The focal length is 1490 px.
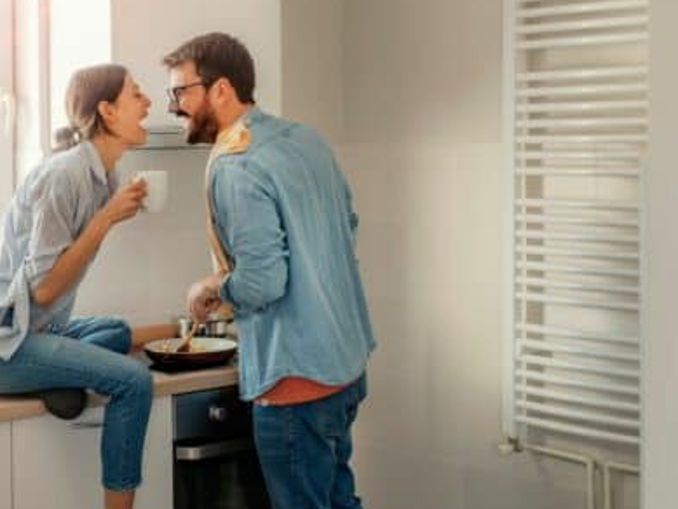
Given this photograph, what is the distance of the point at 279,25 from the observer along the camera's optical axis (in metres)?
4.14

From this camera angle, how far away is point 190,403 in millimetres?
3699

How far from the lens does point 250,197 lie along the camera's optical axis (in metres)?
3.42

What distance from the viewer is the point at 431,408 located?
4548 millimetres

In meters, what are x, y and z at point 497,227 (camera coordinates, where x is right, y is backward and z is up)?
(0.45, -4.31, 0.08)

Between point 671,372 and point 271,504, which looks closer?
point 671,372

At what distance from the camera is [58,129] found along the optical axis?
369 centimetres

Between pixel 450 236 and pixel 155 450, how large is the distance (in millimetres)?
1255

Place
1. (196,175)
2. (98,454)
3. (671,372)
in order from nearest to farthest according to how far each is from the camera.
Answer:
1. (671,372)
2. (98,454)
3. (196,175)

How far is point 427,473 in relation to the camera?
4.57 m

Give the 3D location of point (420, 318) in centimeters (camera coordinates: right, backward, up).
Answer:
(25, -456, -19)

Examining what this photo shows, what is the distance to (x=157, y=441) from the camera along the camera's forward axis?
3.62 m

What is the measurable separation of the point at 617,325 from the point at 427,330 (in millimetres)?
704

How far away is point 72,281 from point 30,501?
519mm

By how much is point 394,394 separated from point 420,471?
25 cm

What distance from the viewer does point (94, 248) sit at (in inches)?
134

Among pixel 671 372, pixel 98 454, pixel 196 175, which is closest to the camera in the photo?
pixel 671 372

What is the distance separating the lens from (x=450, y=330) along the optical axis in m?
4.47

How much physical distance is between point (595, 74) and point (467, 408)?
1093mm

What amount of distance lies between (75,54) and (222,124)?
0.54 m

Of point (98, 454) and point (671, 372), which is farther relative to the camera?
point (98, 454)

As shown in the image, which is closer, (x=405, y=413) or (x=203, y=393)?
(x=203, y=393)

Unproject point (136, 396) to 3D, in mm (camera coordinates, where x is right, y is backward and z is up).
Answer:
(-471, -3443, -332)
